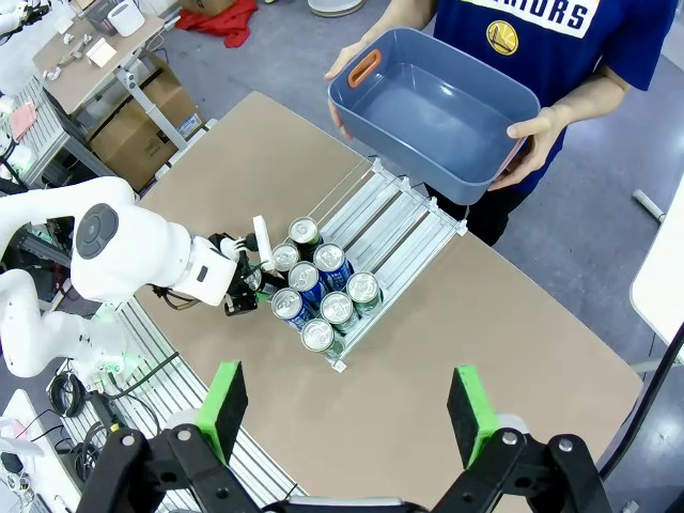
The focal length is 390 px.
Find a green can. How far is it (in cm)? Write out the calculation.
Location: (364, 291)
Opposite edges: (352, 300), (379, 286)
Span in pixels = sqrt((379 - 352)**2 + (300 - 286)**2) = 30 px
Physical span ~ 4.7 cm
Depth = focal length * physical span / span in pixels = 390 * 4.7 / 30 = 61.1 cm
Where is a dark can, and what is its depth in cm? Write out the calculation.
Location: (331, 261)
Opposite edges: (321, 273), (345, 258)
Span in pixels = sqrt((345 - 321)**2 + (273 - 258)**2) = 28 px
Physical span ~ 4.5 cm
Depth = focal length * physical span / span in pixels = 390 * 4.5 / 28 = 62.7 cm
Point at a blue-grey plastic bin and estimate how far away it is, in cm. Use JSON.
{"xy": [429, 106], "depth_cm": 60.0}
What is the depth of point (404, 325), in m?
0.72
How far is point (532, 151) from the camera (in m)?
0.50
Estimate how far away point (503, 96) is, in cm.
52.1
